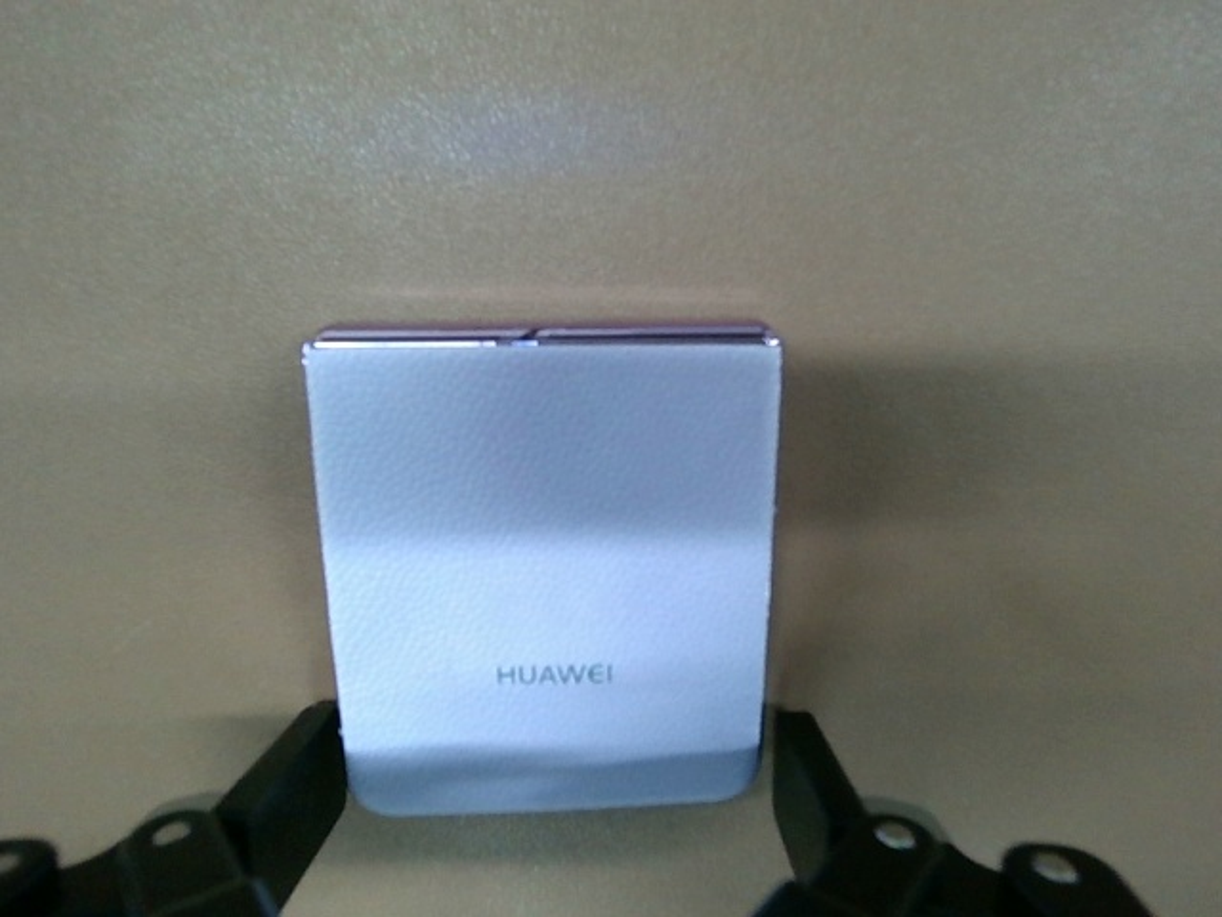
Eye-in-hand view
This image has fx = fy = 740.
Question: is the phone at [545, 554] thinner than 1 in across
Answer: No.

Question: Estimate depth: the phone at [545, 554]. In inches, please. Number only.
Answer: 4.9

